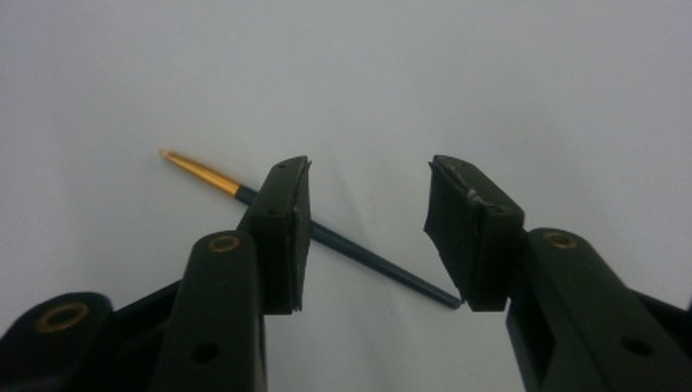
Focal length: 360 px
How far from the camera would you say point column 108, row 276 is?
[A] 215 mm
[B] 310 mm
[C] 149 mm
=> C
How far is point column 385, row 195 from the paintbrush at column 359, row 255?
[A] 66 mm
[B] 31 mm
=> B
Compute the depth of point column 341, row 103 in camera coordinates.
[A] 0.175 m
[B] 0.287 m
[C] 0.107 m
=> A
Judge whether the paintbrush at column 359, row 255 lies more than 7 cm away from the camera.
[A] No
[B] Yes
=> B
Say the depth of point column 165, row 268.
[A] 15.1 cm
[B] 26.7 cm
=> A
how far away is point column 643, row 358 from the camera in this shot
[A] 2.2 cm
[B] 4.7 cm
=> B
